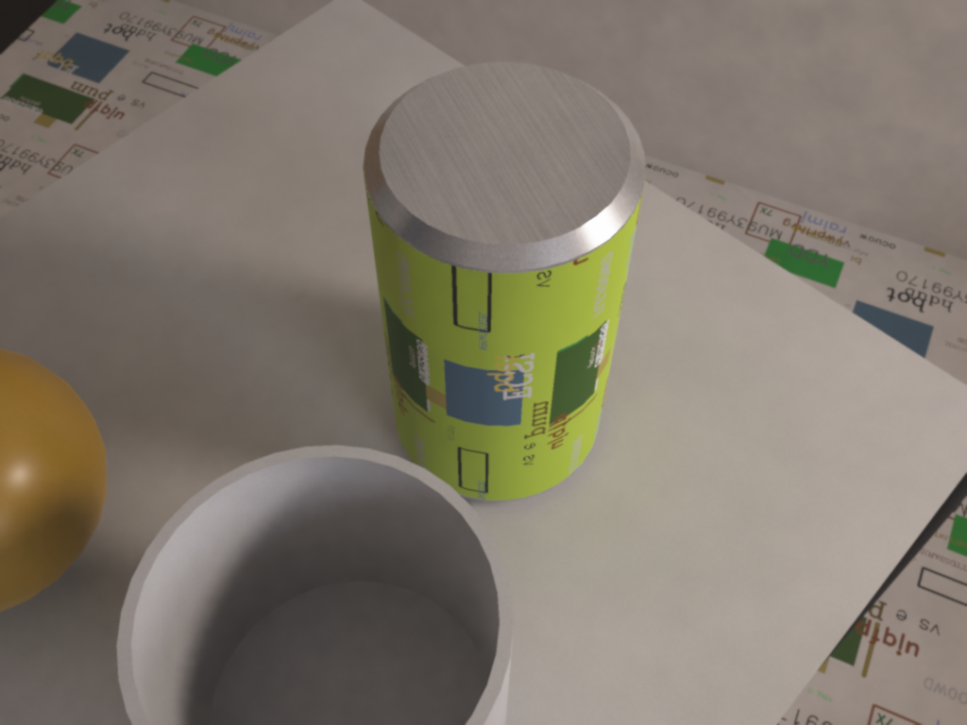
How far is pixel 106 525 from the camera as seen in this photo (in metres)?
0.328

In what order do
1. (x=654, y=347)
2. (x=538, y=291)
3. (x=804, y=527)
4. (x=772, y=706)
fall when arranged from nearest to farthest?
(x=538, y=291) → (x=772, y=706) → (x=804, y=527) → (x=654, y=347)

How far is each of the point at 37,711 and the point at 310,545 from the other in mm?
91

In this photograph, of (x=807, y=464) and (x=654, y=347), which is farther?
(x=654, y=347)

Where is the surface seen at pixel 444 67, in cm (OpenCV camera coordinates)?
(-1.6, -12.1, 44.1)

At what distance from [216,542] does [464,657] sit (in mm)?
83

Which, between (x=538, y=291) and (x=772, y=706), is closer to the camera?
(x=538, y=291)

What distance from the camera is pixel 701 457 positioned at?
342 mm

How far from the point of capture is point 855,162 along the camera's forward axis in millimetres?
1003

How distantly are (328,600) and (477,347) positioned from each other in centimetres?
9.9

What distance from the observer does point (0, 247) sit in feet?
1.272

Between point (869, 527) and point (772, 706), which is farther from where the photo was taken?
point (869, 527)

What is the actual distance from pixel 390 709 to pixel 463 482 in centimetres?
6.8

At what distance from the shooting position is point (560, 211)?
0.237m

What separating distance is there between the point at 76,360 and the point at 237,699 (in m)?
0.134

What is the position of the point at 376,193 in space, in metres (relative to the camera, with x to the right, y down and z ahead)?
(-0.024, -0.038, 0.244)

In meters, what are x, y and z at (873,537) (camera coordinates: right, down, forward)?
(0.119, 0.053, 0.327)

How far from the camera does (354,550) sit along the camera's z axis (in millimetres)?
296

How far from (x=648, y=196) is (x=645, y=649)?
0.569ft

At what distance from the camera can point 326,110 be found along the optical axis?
0.427 m

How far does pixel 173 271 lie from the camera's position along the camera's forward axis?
38.2 centimetres

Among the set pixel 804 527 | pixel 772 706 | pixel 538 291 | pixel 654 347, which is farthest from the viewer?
pixel 654 347

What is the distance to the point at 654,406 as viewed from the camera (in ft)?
1.156
